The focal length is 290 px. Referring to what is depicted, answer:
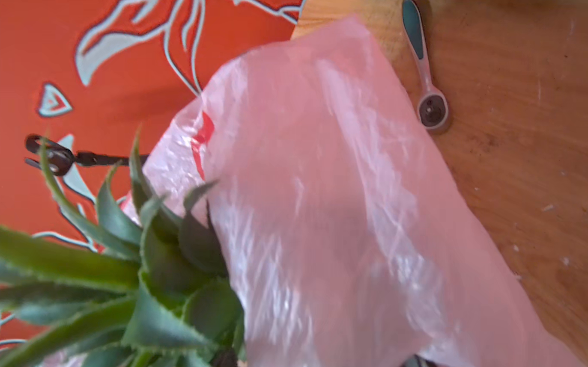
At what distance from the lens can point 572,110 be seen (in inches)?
6.99

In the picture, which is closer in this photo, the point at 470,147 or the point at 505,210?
the point at 505,210

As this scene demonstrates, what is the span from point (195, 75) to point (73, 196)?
0.26 m

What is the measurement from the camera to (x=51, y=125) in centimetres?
44.6

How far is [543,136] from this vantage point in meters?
0.19

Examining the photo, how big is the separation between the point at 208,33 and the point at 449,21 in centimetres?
36.9

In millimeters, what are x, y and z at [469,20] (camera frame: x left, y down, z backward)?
(-158, -136, -251)

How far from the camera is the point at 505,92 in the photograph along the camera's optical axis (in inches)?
8.39

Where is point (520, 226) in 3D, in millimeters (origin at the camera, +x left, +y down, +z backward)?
(-159, 28, -185)

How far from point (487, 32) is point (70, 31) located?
0.49 metres

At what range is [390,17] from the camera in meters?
0.33

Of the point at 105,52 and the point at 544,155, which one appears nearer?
the point at 544,155

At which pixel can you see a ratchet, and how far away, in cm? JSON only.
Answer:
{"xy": [426, 81], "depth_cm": 26.2}

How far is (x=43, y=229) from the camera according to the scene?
0.49m

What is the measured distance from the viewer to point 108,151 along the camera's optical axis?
0.49m

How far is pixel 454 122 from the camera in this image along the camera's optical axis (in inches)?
9.45

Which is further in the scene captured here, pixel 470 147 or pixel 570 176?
pixel 470 147

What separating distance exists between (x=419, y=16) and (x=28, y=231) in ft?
2.01
